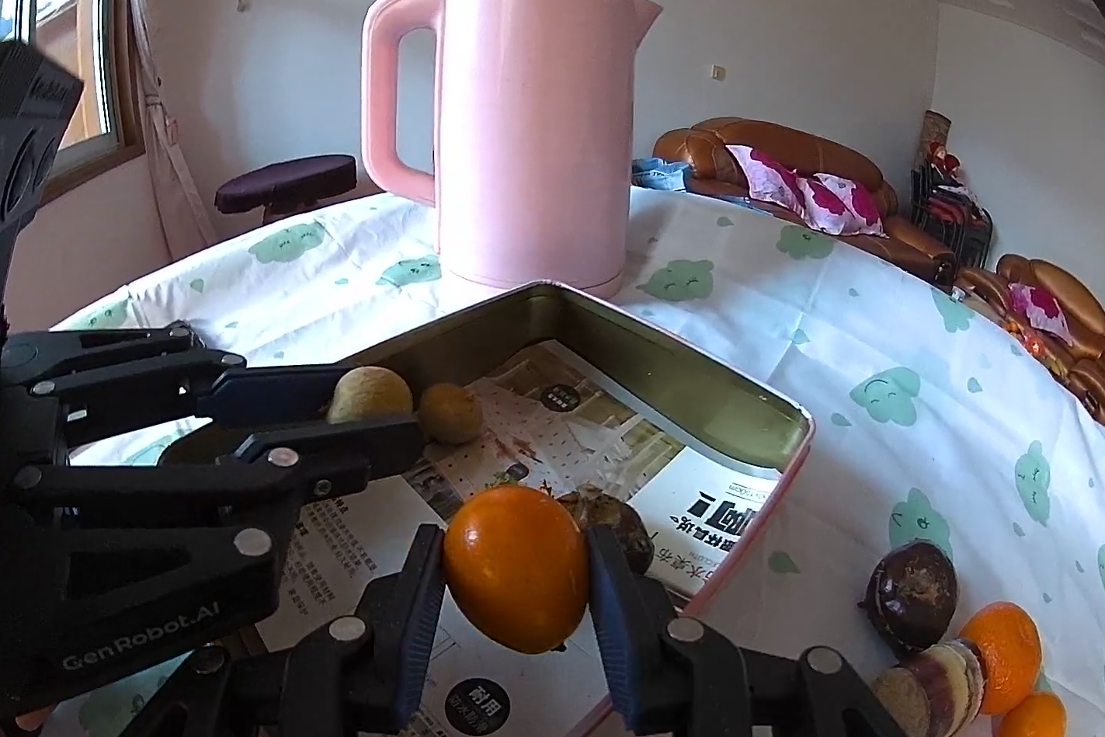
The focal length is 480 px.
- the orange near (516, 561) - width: 32 mm
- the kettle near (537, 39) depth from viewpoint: 204 mm
